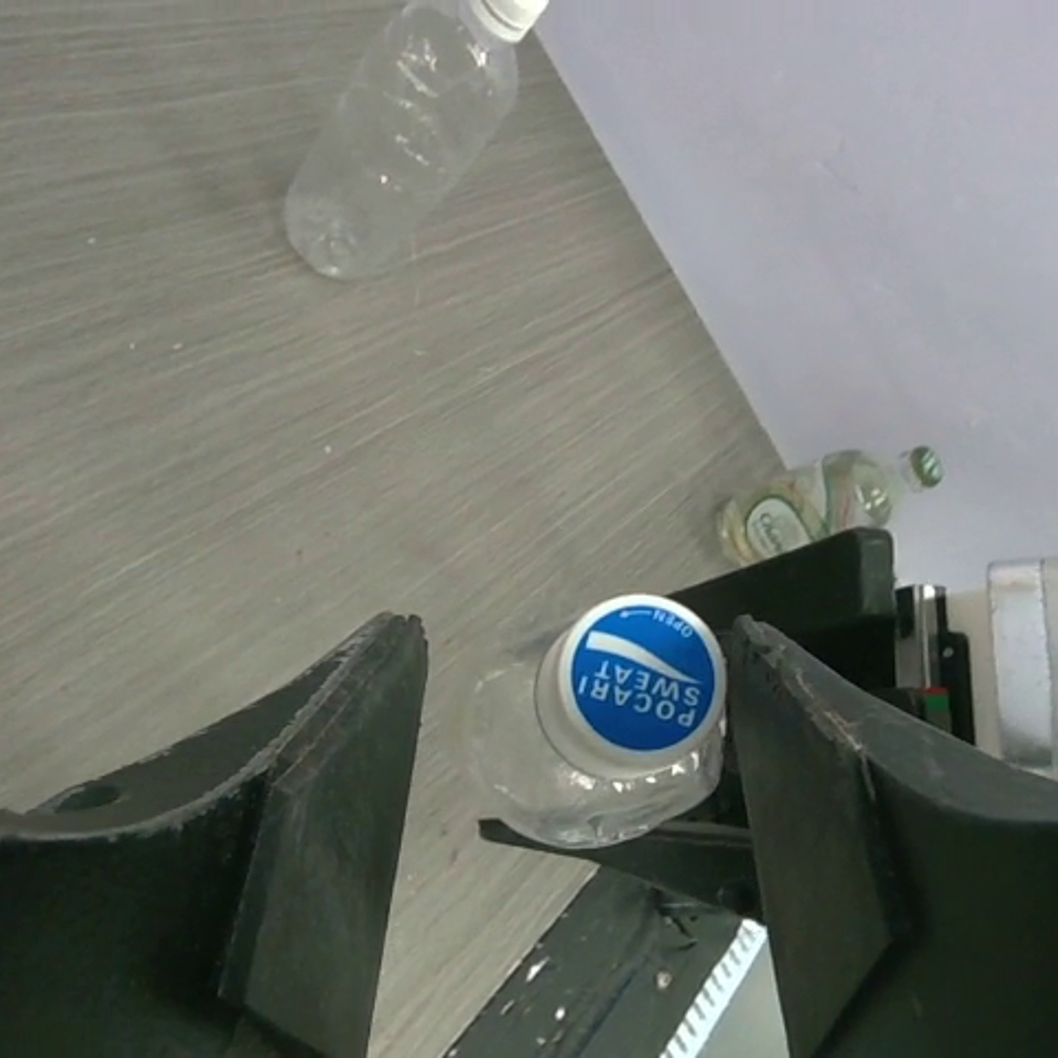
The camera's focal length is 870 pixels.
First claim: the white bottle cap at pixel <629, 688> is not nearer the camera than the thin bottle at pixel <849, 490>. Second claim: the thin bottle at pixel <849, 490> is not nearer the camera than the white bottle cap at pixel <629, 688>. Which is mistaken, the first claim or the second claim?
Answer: the first claim
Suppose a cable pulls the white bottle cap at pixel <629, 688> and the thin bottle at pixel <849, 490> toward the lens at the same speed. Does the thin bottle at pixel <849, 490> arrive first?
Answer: no
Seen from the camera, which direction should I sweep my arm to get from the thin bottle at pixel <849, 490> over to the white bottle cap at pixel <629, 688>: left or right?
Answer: left
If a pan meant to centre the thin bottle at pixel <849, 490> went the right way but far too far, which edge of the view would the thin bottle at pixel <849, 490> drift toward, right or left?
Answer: left
